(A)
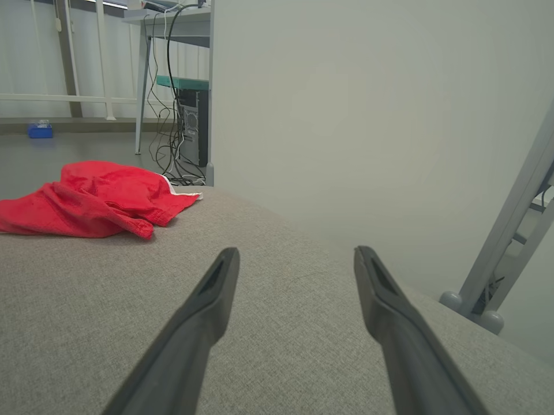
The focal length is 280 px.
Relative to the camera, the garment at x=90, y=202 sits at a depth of 306 millimeters.
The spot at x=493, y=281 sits 492 millimeters from the camera.
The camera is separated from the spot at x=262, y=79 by 833 millimeters.
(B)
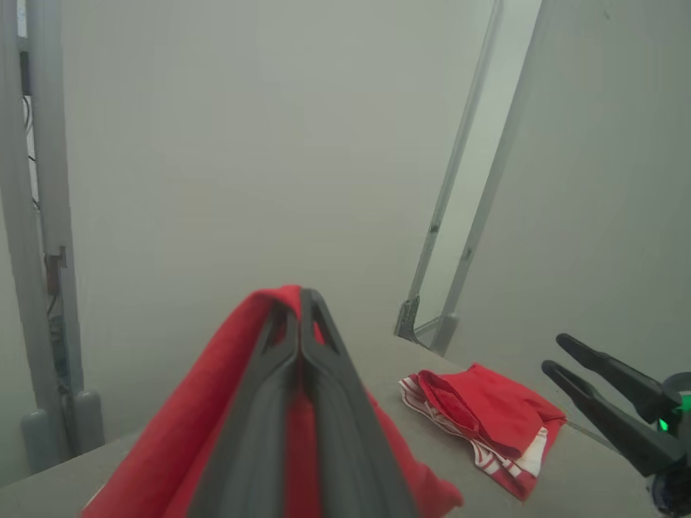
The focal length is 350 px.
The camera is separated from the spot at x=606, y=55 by 791 millimeters.
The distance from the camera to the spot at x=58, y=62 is 353 millimeters.
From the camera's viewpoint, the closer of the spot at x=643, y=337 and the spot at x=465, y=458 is the spot at x=465, y=458.
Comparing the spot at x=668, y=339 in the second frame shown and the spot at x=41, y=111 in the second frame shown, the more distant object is the spot at x=668, y=339 in the second frame shown.
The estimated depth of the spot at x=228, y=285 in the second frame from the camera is 624 millimeters.
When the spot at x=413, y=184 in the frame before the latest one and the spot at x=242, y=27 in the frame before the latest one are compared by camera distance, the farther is the spot at x=242, y=27 in the frame before the latest one.
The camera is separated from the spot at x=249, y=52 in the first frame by 849 millimeters.
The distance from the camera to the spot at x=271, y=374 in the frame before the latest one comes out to 188 millimeters.
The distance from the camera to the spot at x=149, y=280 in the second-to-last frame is 269 millimeters.
